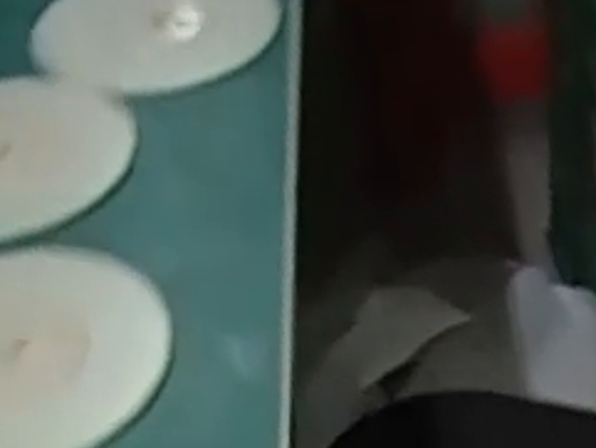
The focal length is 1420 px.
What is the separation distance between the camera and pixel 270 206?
1.393 ft

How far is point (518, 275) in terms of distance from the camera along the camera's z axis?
129.2cm

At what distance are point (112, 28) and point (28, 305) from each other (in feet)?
0.513

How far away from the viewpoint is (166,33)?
526 mm

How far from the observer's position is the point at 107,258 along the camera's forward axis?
41.3 cm

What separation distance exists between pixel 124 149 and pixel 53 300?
0.073m

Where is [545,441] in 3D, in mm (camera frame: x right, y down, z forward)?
(104, 91, 586)

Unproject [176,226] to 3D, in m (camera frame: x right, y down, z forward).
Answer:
(-0.036, 0.001, 0.430)

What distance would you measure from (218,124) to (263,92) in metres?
0.021

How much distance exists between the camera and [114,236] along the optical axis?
42.9cm

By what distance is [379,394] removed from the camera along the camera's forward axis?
111.1cm

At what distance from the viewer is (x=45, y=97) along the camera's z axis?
0.488 m

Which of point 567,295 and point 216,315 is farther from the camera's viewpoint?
point 567,295

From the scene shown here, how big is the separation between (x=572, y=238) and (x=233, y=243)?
3.300ft

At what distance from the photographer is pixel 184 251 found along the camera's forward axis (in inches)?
16.56

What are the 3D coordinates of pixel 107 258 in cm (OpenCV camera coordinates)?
(-5.5, 1.0, 41.3)

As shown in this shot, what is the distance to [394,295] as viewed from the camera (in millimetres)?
1089

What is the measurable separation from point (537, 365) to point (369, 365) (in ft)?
0.737
